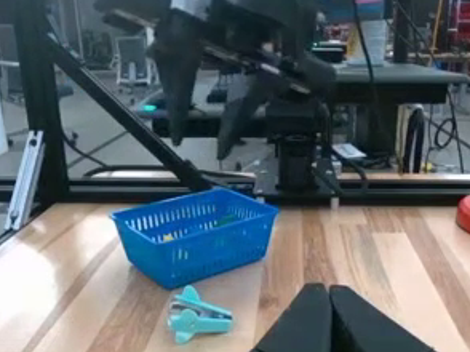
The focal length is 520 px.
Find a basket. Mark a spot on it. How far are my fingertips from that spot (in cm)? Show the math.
Where the fingertips would meet: at (333, 307), depth: about 10.9 cm
Basket: at (194, 236), depth: about 49.9 cm
Forward = object depth - fingertip depth = 49.9 - 10.9 = 39.0 cm
Right of the fingertips: about -9.5 cm
Down from the fingertips: about -0.2 cm
Straight-line distance = sqrt(forward^2 + right^2 + down^2) = sqrt(39.0^2 + (-9.5)^2 + (-0.2)^2) = 40.1 cm
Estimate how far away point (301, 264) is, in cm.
57.0
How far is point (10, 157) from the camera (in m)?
3.641
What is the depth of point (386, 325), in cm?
8.4
